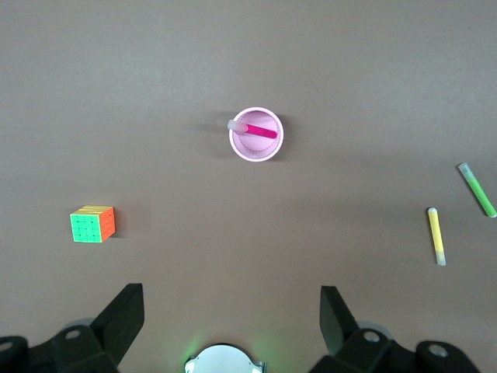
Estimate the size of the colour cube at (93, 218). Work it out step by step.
Physical span ~ 8.0 cm
Edges: (93, 205), (93, 242)
Apparent span = 242 - 205 = 37 px
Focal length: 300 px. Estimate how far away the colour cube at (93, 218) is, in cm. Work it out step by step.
Depth = focal length * physical span / apparent span = 300 * 8.0 / 37 = 64.9 cm
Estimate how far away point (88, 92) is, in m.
0.59
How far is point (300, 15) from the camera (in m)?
0.54
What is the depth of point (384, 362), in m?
0.10
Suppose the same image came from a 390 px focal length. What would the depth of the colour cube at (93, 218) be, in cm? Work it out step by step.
Depth = focal length * physical span / apparent span = 390 * 8.0 / 37 = 84.3 cm
